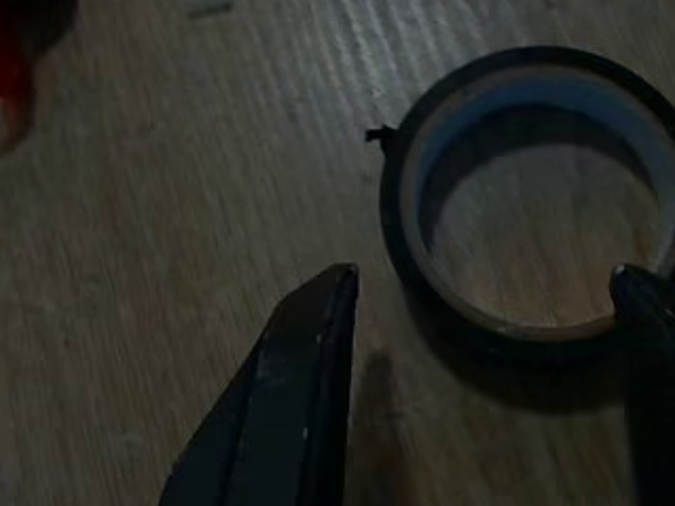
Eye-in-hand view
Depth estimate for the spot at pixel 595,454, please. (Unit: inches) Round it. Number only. 5
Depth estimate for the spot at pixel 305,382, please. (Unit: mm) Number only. 86
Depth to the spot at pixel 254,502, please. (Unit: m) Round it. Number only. 0.07
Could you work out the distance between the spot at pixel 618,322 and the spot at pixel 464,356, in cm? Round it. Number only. 2
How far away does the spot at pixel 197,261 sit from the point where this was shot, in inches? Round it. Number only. 5
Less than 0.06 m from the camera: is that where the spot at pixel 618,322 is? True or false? False.
